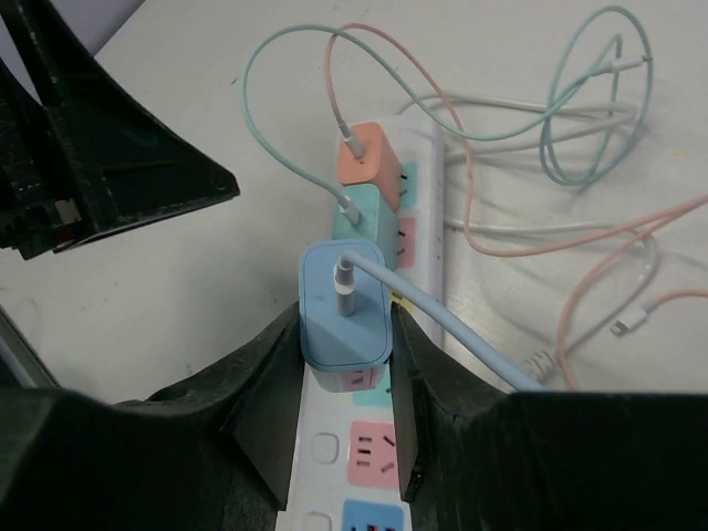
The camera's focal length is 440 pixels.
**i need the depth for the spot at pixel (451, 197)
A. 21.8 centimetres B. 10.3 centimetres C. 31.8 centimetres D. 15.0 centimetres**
C.

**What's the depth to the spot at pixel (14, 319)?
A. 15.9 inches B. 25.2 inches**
A.

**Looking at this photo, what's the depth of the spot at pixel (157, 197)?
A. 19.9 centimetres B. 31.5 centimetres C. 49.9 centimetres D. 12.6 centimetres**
A.

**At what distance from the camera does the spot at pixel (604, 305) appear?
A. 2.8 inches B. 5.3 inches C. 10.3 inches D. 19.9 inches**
C.

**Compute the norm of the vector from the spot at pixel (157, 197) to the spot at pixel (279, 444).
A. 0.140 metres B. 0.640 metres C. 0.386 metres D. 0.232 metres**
A.

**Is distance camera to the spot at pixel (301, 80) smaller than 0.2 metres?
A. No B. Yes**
A.

